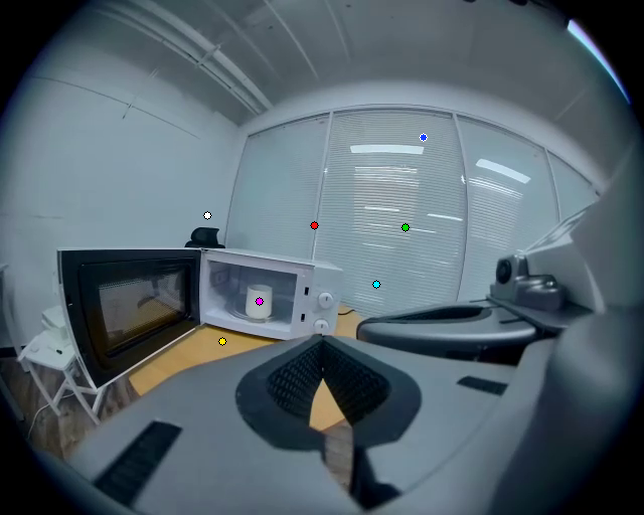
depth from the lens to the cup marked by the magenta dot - 45 cm
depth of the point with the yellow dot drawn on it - 37 cm
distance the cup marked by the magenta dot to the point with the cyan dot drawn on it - 86 cm
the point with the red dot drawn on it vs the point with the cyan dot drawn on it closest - the point with the cyan dot drawn on it
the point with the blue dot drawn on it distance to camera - 92 cm
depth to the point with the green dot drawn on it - 100 cm
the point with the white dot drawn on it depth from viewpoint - 159 cm
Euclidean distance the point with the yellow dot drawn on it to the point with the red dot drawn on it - 105 cm
